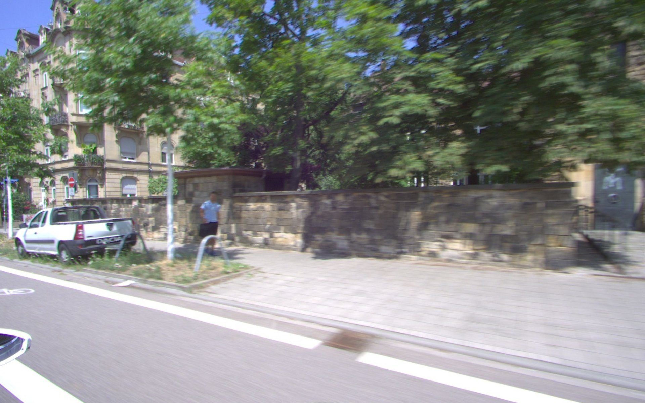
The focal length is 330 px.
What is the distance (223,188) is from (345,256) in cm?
507

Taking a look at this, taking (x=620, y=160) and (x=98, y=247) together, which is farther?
(x=98, y=247)

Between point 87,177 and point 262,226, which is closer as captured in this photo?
point 262,226

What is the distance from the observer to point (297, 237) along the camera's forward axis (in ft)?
32.2

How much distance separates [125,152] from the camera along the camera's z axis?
3162 centimetres

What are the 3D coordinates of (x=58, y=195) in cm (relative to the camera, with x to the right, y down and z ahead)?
(-2618, -113, 3270)

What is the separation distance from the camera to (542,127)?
6.93 meters

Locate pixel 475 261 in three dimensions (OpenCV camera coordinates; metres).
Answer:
(3.38, 1.14, 7.32)

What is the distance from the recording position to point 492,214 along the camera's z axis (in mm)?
7104

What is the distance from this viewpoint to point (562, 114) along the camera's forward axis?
6.03 meters

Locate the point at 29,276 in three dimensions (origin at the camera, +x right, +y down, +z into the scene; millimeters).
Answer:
(-6738, 1529, 7566)

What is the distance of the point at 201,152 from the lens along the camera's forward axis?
13819 mm

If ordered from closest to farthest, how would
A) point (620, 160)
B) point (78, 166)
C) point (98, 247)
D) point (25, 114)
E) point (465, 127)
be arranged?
point (620, 160) → point (465, 127) → point (98, 247) → point (25, 114) → point (78, 166)

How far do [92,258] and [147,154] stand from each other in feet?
90.7

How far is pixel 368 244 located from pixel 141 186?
1218 inches

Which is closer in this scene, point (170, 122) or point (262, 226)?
point (170, 122)

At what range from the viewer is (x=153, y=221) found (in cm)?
1363

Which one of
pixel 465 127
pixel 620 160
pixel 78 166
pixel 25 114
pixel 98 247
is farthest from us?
pixel 78 166

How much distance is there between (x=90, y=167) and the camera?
29.1 m

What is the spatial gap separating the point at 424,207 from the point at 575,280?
3.15 meters

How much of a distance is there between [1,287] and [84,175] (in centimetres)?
2782

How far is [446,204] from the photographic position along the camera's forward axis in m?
7.60

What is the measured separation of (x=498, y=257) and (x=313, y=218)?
4.76 metres
